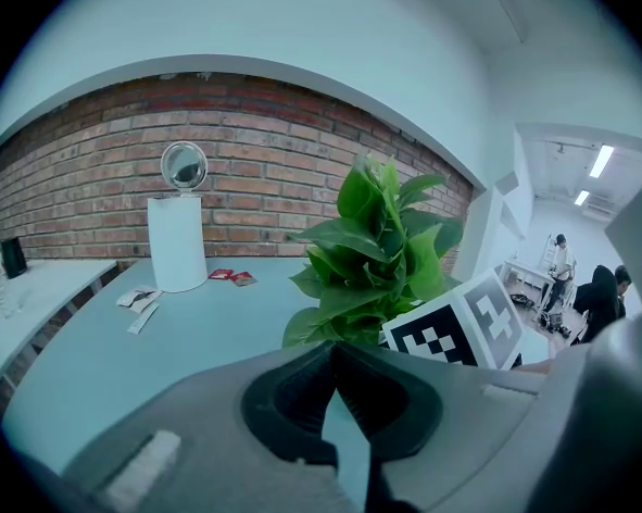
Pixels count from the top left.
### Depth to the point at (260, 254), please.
60.6 centimeters

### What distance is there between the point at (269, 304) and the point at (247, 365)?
27.9 centimeters

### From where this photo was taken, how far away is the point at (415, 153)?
72.5 centimeters

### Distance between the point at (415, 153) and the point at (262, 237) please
87.7 centimeters

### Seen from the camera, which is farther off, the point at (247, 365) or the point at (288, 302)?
the point at (288, 302)

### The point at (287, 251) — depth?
64.4 centimeters

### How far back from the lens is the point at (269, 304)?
33.4 centimeters

